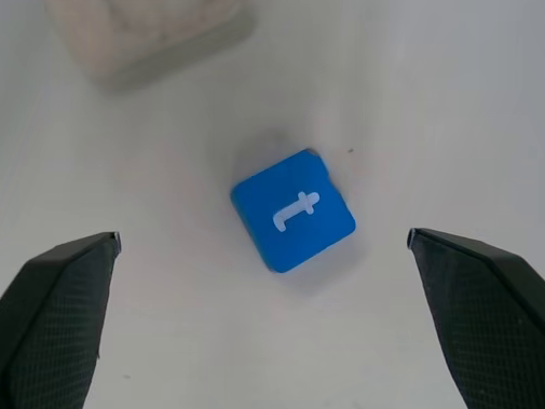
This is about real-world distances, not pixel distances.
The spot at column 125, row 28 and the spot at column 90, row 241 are 0.09 m apart.
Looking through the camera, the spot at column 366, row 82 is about 0.17 m away.
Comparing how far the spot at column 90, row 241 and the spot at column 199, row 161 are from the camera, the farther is the spot at column 199, row 161.
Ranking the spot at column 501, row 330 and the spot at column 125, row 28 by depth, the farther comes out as the spot at column 125, row 28.
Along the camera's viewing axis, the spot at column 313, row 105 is 0.16 m out.
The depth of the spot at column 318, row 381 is 0.15 m.
